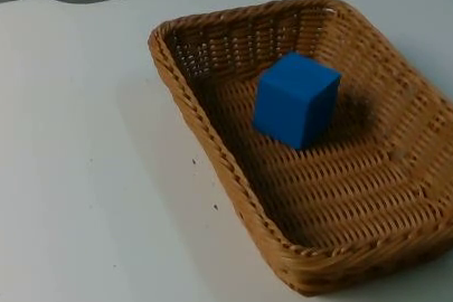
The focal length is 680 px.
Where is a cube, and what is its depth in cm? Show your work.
Pixel: (295, 97)
Edge pixels: (276, 139), (314, 59)
Size in the image = √((314 − 276)² + (139 − 59)²) = 89 px
Real size ≈ 7.1 cm
Depth = focal length × real size / size in the image = 680 × 7.1 / 89 = 54.2 cm
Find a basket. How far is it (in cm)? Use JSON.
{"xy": [209, 152], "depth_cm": 51.0}
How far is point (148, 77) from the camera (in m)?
0.659
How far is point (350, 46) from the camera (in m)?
0.617
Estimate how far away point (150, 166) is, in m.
0.577
